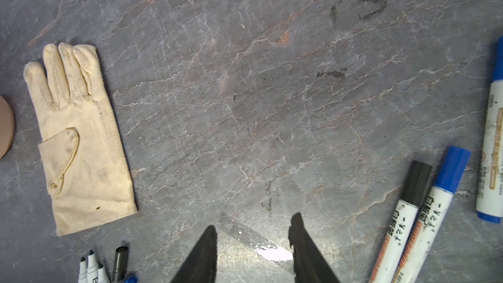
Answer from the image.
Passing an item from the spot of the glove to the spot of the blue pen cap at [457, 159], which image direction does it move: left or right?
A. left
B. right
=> B.
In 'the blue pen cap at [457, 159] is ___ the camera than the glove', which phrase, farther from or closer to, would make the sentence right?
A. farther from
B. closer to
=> B.
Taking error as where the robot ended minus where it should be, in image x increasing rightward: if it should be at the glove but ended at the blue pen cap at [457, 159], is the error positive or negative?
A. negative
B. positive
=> B.
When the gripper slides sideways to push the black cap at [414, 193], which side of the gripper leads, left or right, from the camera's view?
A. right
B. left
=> A.
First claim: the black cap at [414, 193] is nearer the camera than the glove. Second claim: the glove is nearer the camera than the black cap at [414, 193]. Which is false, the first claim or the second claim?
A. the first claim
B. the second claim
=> B.
